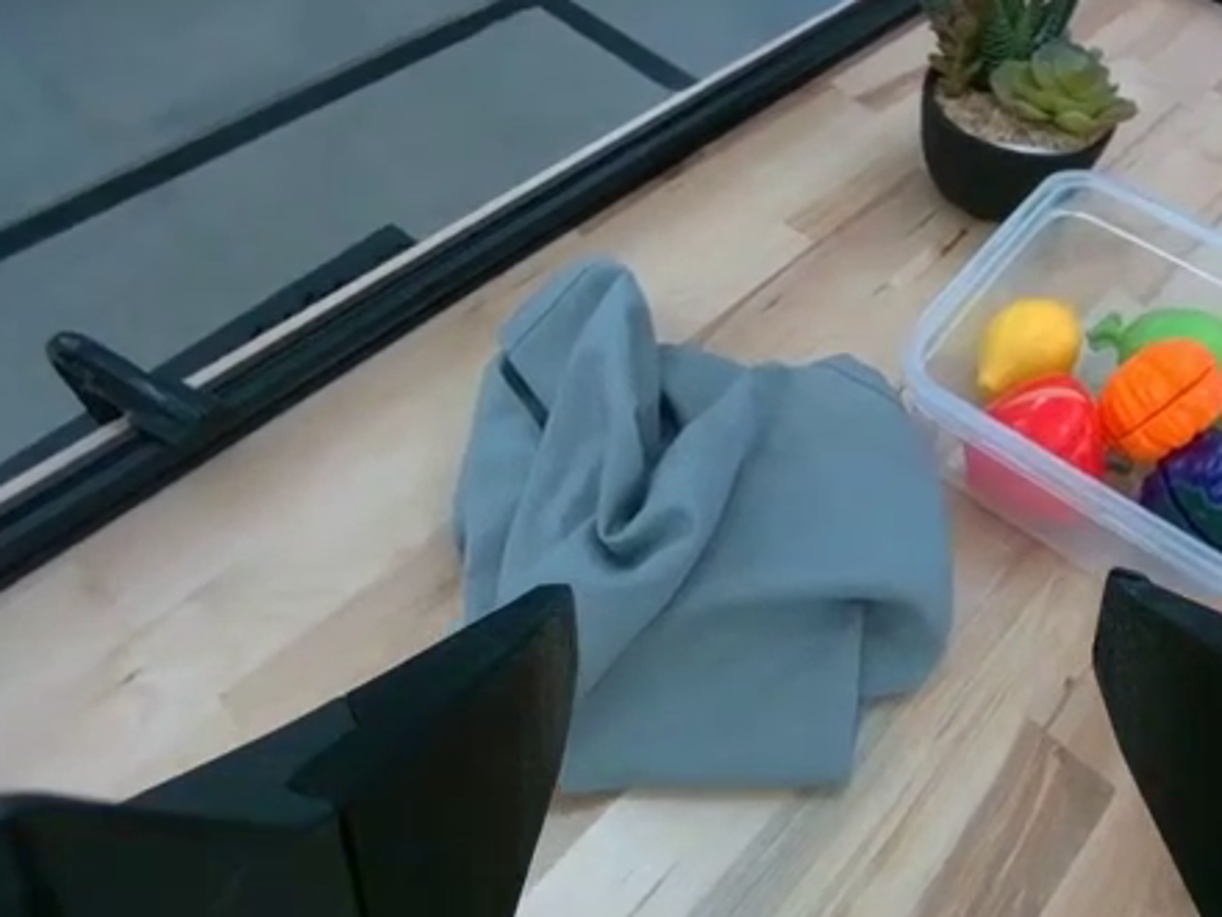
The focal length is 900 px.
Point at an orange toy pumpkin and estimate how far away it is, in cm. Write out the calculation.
Pixel: (1162, 407)
Edge pixels: (1108, 438), (1215, 358)
Apparent size = sqrt((1215 - 1108)^2 + (438 - 358)^2) = 134 px
Real size: about 5.4 cm
Depth = focal length * real size / apparent size = 900 * 5.4 / 134 = 36.3 cm
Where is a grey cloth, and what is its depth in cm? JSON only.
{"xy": [698, 484], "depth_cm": 30.5}
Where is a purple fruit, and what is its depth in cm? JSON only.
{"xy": [1203, 490], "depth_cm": 35.1}
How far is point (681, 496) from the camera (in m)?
0.299
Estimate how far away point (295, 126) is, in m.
1.751
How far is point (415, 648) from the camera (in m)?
0.339
